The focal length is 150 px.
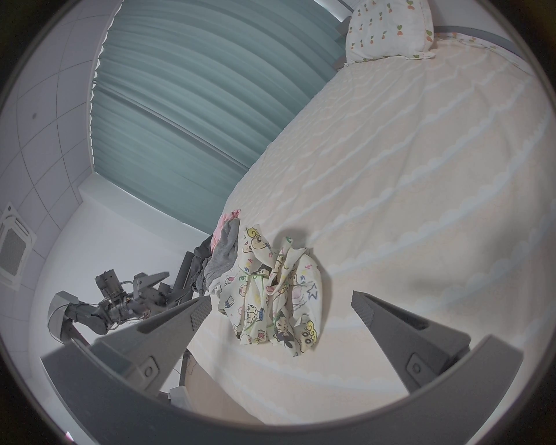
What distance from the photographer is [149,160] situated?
149.5 cm

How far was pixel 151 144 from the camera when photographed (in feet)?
4.410

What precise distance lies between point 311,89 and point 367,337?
1584mm

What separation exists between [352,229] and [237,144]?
1.573m

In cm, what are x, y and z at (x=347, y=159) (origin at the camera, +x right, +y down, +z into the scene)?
(15.4, -13.9, 29.6)

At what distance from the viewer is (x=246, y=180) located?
3.969ft

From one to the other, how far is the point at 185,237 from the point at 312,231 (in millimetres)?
2713

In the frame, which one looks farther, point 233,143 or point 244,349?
point 233,143

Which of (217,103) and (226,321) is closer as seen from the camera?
(226,321)

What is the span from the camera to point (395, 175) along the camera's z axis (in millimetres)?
186

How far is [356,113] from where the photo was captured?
0.334 metres

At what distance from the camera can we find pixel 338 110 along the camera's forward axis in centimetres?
42.7

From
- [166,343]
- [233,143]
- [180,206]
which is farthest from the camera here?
[180,206]

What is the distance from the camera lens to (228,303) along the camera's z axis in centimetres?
31.9

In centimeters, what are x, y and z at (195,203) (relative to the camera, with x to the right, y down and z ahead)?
(-125.6, -29.2, 209.3)

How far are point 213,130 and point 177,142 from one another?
0.477 metres

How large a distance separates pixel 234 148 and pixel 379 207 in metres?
1.614

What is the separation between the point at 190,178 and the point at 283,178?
5.687ft

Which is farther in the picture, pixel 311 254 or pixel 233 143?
pixel 233 143

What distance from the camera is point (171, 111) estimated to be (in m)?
1.121

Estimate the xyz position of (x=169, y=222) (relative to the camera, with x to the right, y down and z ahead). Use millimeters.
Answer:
(-1897, -18, 2274)

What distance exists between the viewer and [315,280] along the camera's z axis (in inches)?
8.12

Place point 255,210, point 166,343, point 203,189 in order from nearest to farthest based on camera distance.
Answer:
1. point 166,343
2. point 255,210
3. point 203,189
